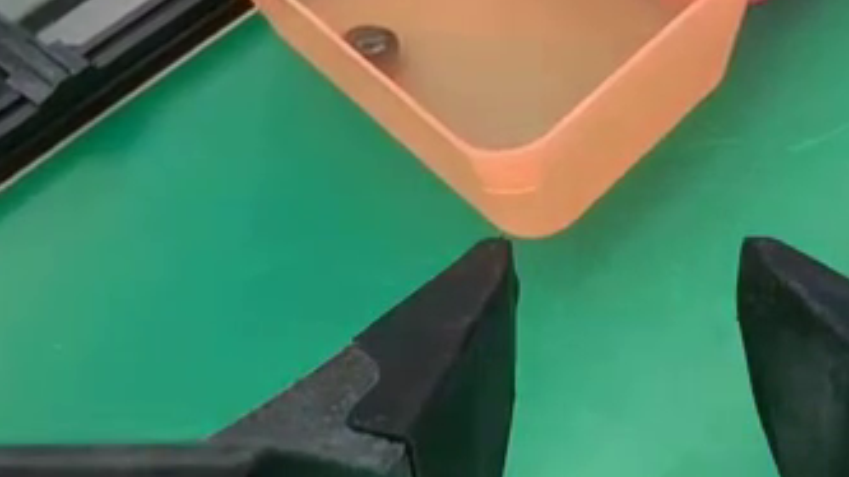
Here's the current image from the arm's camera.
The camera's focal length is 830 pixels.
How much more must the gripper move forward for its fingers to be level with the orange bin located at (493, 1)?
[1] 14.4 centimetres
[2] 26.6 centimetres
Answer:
2
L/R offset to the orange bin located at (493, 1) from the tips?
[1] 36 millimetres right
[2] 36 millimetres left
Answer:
2
